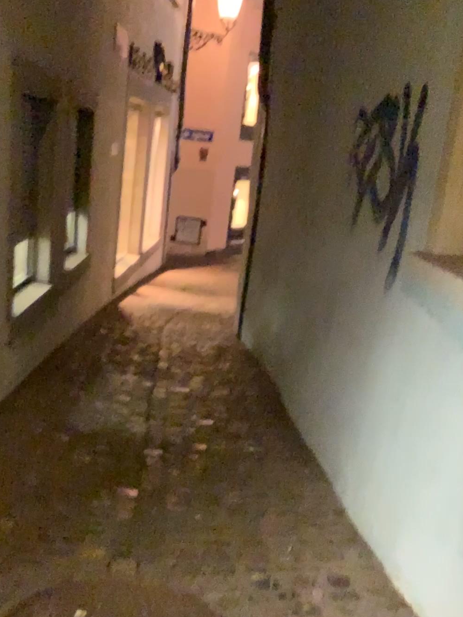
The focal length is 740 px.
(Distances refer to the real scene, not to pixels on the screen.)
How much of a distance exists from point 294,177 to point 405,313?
2.40 meters

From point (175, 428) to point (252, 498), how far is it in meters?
0.93

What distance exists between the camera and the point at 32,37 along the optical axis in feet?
13.1

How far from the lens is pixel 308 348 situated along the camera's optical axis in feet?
13.8

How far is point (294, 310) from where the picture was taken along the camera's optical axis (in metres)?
4.70

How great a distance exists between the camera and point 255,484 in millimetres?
3393

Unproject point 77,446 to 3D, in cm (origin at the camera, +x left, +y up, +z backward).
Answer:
(76, -68, -360)

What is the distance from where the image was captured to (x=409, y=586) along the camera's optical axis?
2.42m

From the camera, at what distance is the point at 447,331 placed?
2.39 meters

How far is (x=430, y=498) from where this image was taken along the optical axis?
2.36 meters

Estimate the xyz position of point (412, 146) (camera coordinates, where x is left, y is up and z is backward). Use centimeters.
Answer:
(-68, 60, -286)

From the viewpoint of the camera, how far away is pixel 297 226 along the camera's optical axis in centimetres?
481

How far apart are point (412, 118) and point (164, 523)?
1834 millimetres

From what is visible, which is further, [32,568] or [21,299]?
[21,299]

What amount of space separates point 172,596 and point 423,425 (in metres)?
1.01

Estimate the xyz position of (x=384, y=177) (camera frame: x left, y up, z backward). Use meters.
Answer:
(-0.64, 0.54, -3.17)

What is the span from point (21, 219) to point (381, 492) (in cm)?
277

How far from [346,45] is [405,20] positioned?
103 centimetres

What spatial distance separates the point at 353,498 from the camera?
10.1 ft

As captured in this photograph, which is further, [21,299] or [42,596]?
[21,299]
